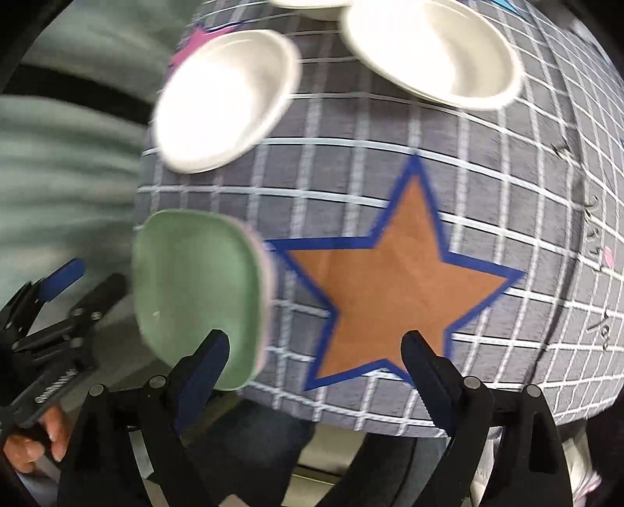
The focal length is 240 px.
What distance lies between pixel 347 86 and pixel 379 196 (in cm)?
8.7

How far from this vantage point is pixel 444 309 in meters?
0.148

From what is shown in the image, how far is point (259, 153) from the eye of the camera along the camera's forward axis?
163mm

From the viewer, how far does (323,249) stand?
0.538 ft

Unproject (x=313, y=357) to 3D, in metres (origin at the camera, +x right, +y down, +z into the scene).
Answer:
(0.000, 0.074, 0.181)

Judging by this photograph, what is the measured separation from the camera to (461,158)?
0.414 ft

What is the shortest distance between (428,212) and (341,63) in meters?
0.132

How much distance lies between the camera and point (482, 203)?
128 mm

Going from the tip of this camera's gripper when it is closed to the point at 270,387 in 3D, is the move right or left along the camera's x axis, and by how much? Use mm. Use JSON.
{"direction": "left", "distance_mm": 40}

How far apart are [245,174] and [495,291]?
0.675ft

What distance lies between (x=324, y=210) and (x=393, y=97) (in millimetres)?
98

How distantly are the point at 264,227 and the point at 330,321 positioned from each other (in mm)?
84

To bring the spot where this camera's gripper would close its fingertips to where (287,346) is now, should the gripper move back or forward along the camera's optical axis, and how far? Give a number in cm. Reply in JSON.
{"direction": "forward", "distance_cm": 5.6}

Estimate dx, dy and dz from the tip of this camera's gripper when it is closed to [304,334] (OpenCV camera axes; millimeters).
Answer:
(-8, 18, 50)

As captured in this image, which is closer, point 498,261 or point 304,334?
point 498,261

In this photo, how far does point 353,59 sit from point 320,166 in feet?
0.319

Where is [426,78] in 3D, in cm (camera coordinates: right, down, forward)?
(7.7, -12.6, 11.2)

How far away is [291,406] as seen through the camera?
0.645 ft

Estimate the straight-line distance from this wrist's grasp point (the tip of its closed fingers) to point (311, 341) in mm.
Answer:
54

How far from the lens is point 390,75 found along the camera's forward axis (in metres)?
0.112

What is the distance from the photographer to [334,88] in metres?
0.140

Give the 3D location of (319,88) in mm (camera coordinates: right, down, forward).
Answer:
(4, -130, 143)

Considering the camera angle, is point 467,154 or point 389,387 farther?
point 389,387

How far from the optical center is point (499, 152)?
11.5 cm

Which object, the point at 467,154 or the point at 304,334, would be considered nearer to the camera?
the point at 467,154
